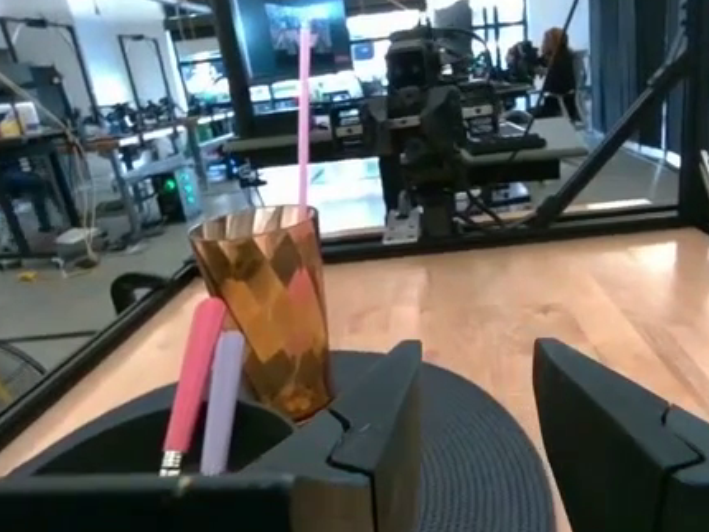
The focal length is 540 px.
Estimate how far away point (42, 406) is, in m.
0.47
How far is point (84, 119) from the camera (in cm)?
421.0
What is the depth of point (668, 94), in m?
0.70
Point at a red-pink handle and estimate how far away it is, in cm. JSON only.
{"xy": [210, 313], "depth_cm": 33.6}
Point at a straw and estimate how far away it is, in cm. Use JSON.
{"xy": [305, 84], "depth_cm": 37.6}
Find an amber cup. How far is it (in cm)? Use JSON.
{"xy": [258, 244], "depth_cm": 34.5}
